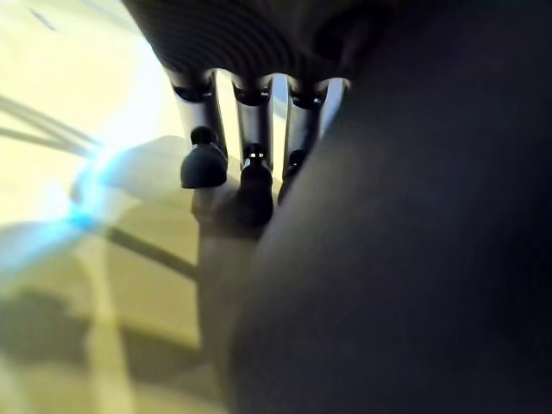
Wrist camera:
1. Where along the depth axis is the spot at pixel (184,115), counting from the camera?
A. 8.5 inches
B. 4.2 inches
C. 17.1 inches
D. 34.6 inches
B
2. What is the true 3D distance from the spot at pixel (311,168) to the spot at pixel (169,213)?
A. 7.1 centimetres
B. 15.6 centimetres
A
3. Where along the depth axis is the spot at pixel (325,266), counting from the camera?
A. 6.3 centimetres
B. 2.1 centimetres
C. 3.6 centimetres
A
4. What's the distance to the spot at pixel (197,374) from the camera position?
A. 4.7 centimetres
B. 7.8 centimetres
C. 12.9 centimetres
B
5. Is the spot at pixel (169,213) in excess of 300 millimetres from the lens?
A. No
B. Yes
A
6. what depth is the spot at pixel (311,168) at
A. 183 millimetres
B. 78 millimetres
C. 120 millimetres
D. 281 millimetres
B
